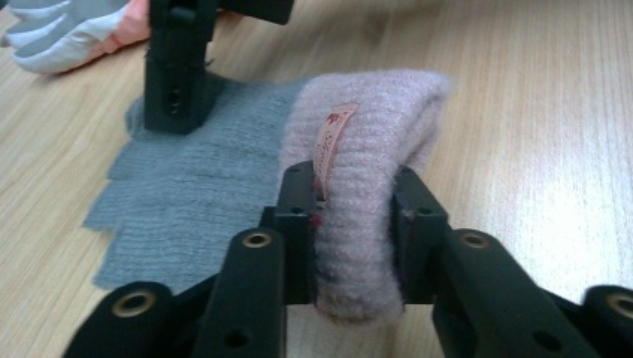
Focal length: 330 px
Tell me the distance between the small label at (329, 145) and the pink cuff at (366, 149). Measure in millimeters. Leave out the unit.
12
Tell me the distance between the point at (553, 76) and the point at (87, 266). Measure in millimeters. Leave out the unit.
225
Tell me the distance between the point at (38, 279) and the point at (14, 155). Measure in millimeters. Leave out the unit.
111
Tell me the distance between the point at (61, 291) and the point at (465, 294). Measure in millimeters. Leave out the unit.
175
